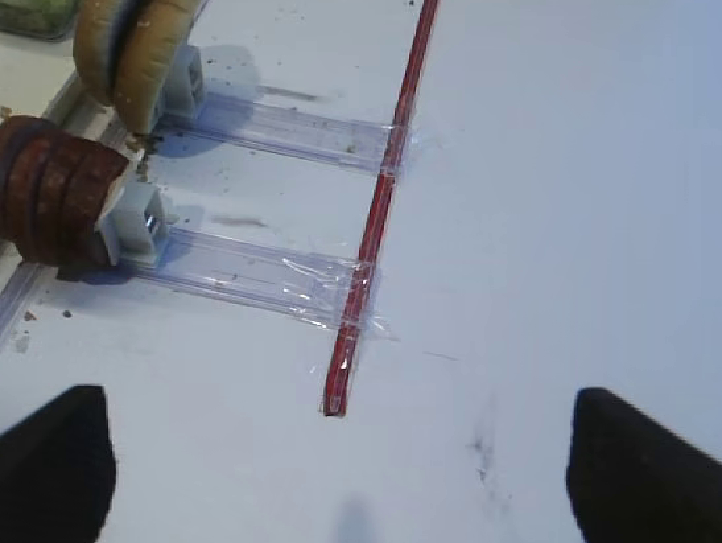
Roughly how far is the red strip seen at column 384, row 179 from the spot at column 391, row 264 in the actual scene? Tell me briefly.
Approximately 0.061 metres.

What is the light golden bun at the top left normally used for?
Eating, often with a filling.

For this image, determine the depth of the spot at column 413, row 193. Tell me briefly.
Depth: 0.370 metres.

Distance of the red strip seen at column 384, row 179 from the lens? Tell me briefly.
Estimated at 0.374 metres.

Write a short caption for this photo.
Two pieces of bread sit at the edge of a white surface, beside clear plastic strips and a long red strip.

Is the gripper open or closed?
It's open.

